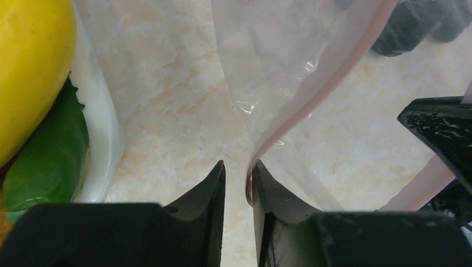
* **the yellow mango-like fruit at (38,23) forward distance from tips along the approach axis:** 1 inch
* **TCP lateral offset to the yellow mango-like fruit at (38,23):** left by 3 inches
* **the cucumber at (44,173) lateral offset from jaws:** left by 4 inches
